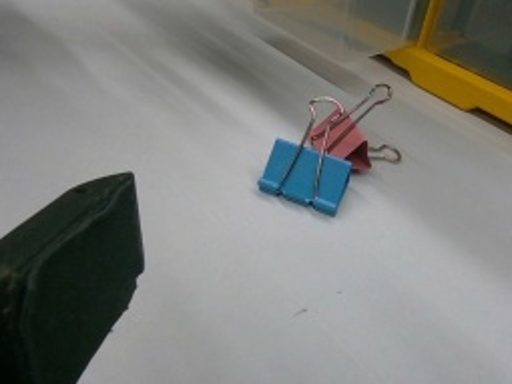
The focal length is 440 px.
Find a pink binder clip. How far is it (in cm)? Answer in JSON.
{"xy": [348, 147], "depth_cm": 23.5}
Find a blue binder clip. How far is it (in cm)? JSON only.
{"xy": [306, 175], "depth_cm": 21.9}
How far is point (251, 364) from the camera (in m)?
0.149
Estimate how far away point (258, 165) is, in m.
0.240
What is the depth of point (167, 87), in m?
0.295
